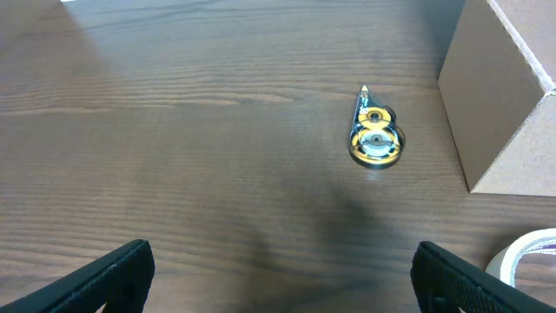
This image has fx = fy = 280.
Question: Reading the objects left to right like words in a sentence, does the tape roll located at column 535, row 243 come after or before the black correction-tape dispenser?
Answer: after

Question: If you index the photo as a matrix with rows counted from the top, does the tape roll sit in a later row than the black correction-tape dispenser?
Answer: yes

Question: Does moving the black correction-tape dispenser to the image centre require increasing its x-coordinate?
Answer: no

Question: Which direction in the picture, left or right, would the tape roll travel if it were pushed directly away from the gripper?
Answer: right

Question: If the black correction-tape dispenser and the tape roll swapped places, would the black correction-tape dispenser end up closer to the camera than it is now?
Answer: yes

